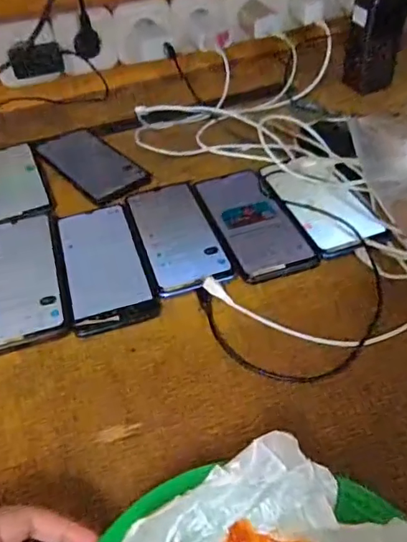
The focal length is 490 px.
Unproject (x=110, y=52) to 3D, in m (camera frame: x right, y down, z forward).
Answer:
(-0.129, -0.304, 0.677)

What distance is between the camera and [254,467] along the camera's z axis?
278 millimetres

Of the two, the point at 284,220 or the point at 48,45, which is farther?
the point at 48,45

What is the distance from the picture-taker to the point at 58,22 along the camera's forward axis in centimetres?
62.6

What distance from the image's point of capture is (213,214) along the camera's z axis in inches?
19.98

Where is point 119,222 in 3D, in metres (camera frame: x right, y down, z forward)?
(-0.087, -0.050, 0.506)

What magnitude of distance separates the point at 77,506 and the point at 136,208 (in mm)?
299

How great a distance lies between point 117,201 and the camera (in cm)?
53.6

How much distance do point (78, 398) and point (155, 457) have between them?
7.5cm

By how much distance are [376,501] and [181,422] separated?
0.447 ft

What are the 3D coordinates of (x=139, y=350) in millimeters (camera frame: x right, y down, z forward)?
(-52, 64, 396)

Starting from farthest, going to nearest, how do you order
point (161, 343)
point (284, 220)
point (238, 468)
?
point (284, 220)
point (161, 343)
point (238, 468)

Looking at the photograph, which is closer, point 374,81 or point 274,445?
point 274,445

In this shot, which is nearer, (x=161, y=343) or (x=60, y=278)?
(x=161, y=343)

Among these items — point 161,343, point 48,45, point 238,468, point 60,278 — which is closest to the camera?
point 238,468

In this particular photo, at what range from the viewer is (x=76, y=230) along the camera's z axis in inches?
19.66

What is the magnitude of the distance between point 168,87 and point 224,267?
0.422 meters

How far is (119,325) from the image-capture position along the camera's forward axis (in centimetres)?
41.2

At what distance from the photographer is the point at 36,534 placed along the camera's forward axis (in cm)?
26.9

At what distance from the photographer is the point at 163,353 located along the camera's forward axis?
0.393m

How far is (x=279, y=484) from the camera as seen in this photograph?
287 mm

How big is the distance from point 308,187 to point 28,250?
0.290m

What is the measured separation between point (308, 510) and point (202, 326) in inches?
6.55
